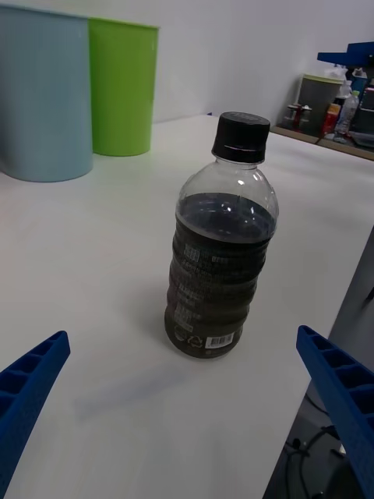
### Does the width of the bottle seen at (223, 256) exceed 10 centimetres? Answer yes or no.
No.

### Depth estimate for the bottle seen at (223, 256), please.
19.2 centimetres, roughly.

